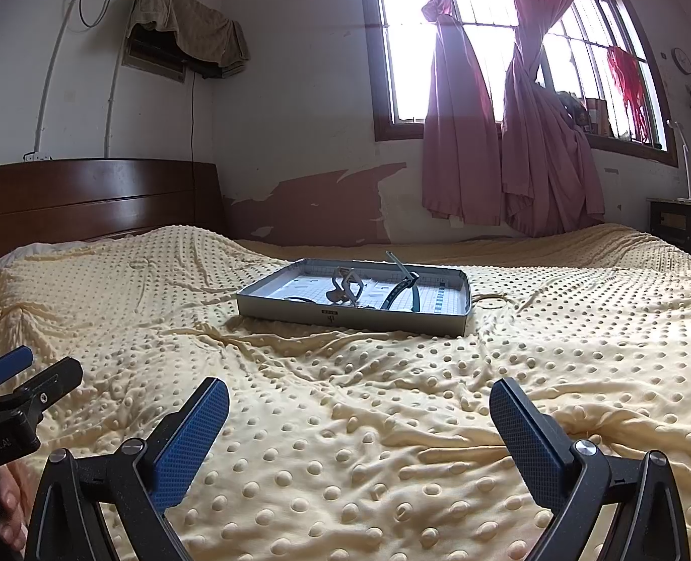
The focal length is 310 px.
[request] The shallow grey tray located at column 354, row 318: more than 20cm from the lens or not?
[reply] yes
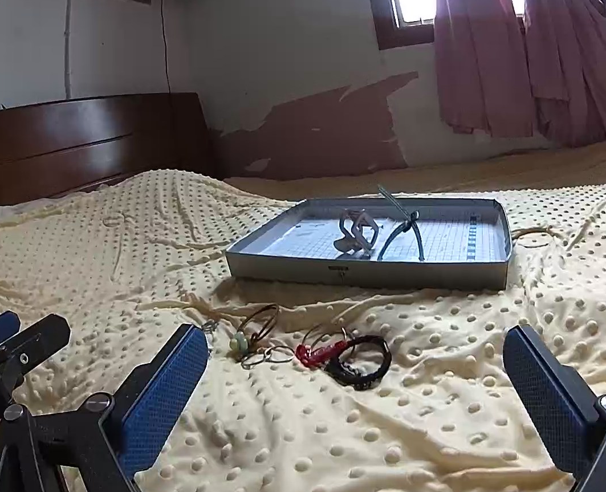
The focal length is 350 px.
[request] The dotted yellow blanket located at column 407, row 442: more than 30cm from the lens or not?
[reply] no
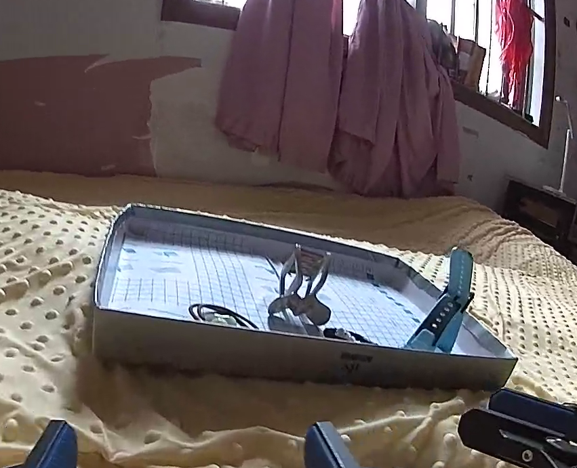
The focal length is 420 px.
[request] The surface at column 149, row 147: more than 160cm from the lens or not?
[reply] no
